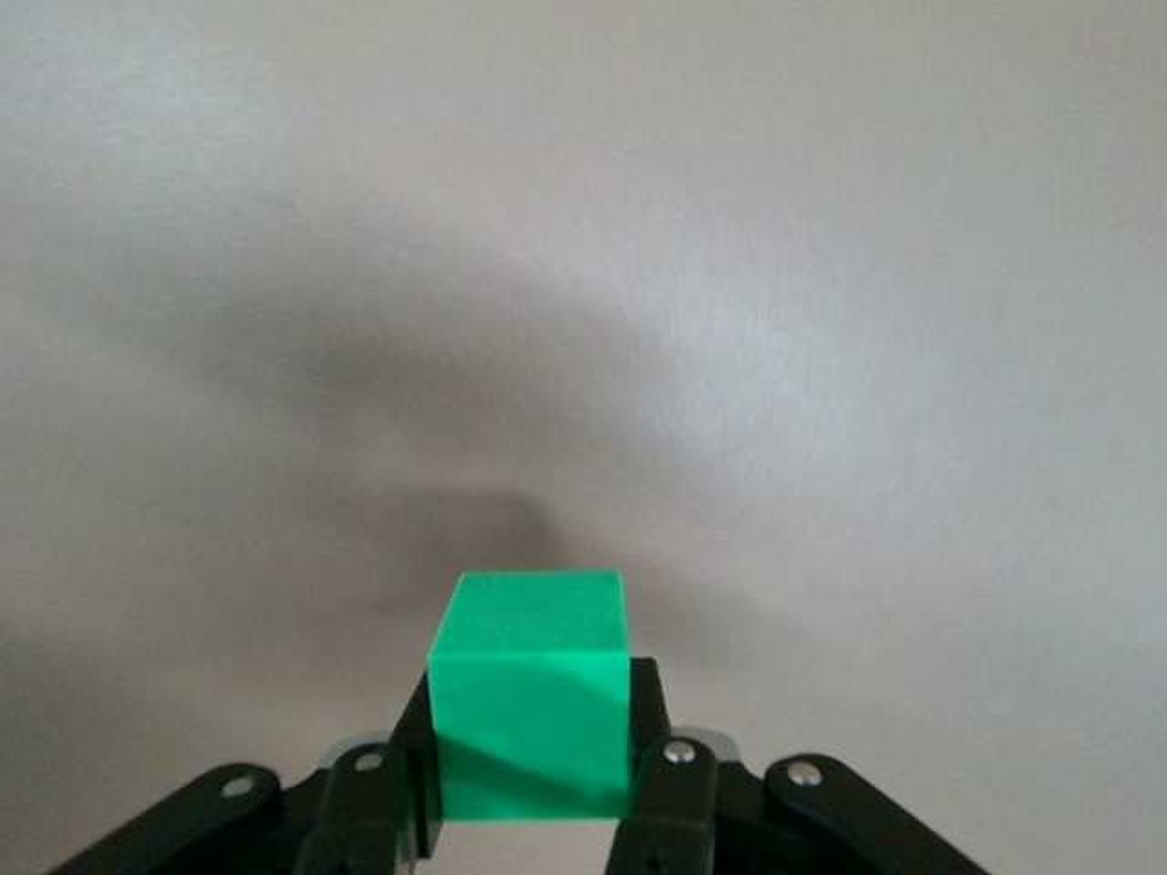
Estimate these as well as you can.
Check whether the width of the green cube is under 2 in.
Yes.
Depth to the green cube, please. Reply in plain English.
By my estimate, the green cube is 4.7 in from the camera.
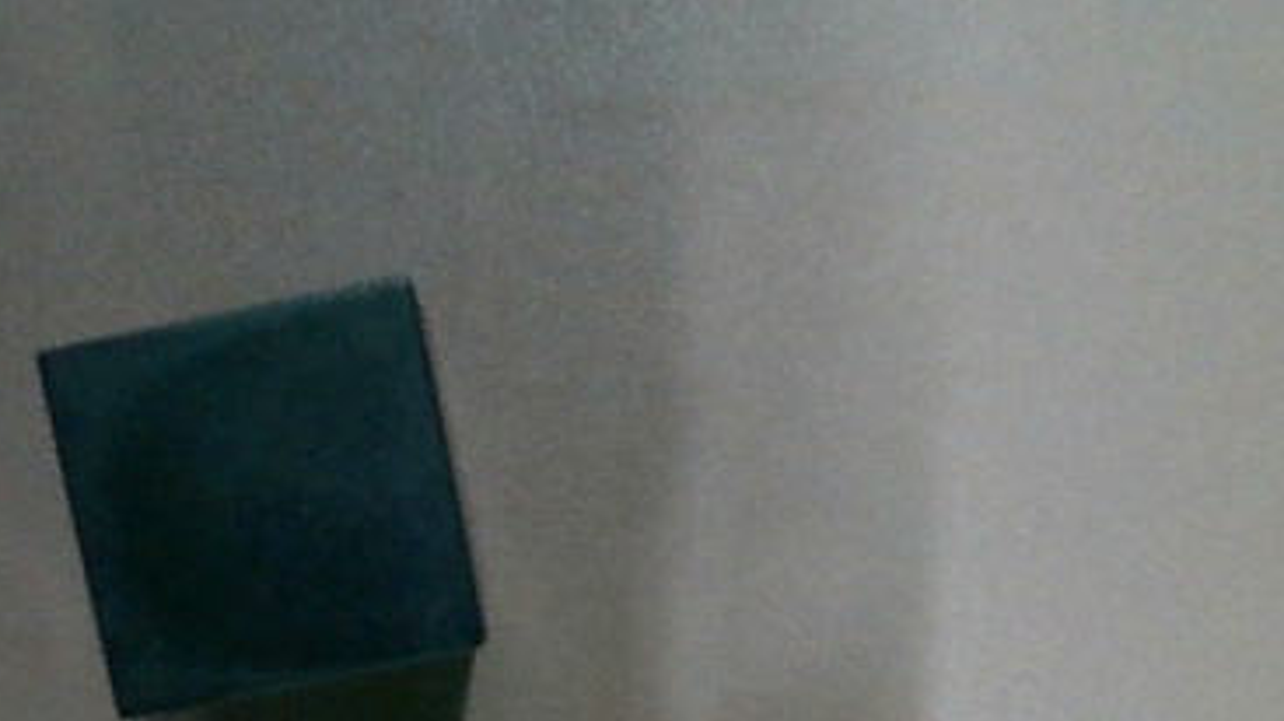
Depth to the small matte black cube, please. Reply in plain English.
By my estimate, the small matte black cube is 4.9 in from the camera.
